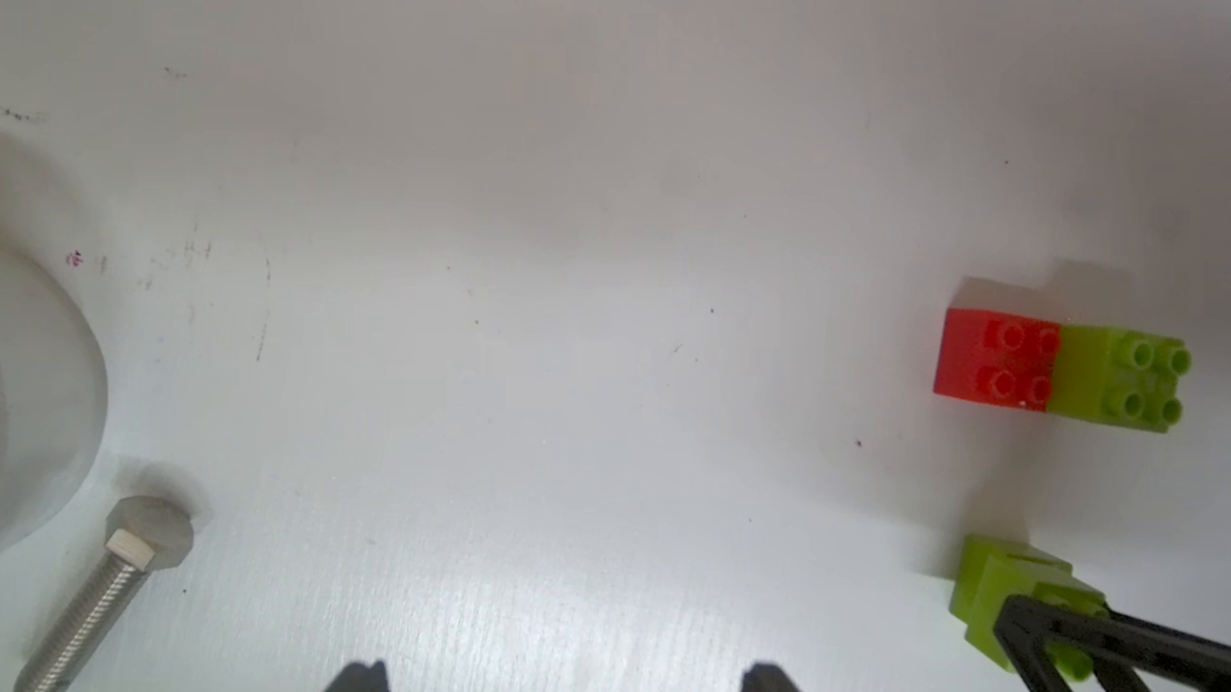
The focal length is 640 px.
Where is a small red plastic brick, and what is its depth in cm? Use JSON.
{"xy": [1000, 349], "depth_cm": 23.2}
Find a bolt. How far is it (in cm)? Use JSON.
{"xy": [146, 526], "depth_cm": 18.8}
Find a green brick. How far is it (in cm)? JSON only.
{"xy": [1120, 369], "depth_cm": 22.4}
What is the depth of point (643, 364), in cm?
22.8
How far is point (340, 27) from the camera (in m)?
0.203
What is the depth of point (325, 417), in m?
0.210
